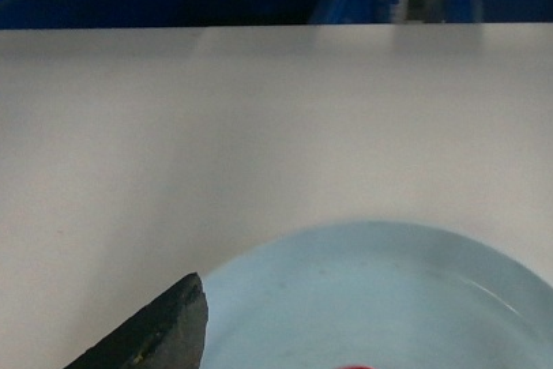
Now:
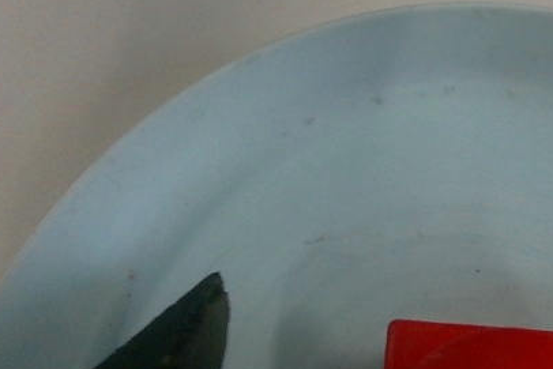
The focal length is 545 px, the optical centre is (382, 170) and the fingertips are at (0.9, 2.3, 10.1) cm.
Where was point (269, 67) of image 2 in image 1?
[261, 255]
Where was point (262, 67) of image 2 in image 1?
[257, 255]
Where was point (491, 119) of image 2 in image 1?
[385, 280]
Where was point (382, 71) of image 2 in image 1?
[324, 255]
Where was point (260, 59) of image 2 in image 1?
[256, 251]
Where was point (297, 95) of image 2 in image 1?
[276, 270]
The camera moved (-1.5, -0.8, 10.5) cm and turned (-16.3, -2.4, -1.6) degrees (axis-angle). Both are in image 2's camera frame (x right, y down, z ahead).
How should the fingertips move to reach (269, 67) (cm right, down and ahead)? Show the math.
Match in image 1: (261, 255)
Lens distortion: small
With the camera's turn undone = (261, 255) rotated by (16.3, 2.4, 1.6) degrees = (285, 96)
Shift in y = 96 - 67 = 29 px
Pixels from centre = 96 - 170 = -74 px
Depth = (focal length × move down - pixels from centre × move ahead) / shift = (545 × (-0.8) - (-74) × 10.5) / 29 = (-436 - (-777)) / 29 = 341 / 29 = 11.8 cm
Right of the camera = (x - centre x) × depth / focal length = (269 - 382) × 11.8 / 545 = -2.4 cm
Down from the camera = (y - centre y) × depth / focal length = (67 - 170) × 11.8 / 545 = -2.2 cm
Offset = (right, down, depth) - fingertips = (-2.4, -2.2, 11.8) - (0.9, 2.3, 10.1) = (-3.3, -4.5, 1.7) cm
If I closed now, would that point be between the fingertips? no
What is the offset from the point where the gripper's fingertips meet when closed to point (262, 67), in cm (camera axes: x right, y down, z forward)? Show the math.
Match in image 1: (257, 255)
Lens distortion: small
With the camera's turn undone = (257, 255) rotated by (16.3, 2.4, 1.6) degrees = (281, 96)
Shift in y = 96 - 67 = 29 px
Pixels from centre = 96 - 170 = -74 px
Depth = (focal length × move down - pixels from centre × move ahead) / shift = (545 × (-0.8) - (-74) × 10.5) / 29 = (-436 - (-777)) / 29 = 341 / 29 = 11.8 cm
Right of the camera = (x - centre x) × depth / focal length = (262 - 382) × 11.8 / 545 = -2.6 cm
Down from the camera = (y - centre y) × depth / focal length = (67 - 170) × 11.8 / 545 = -2.2 cm
Offset = (right, down, depth) - fingertips = (-2.6, -2.2, 11.8) - (0.9, 2.3, 10.1) = (-3.5, -4.5, 1.7) cm
If I closed now, would that point be between the fingertips? no
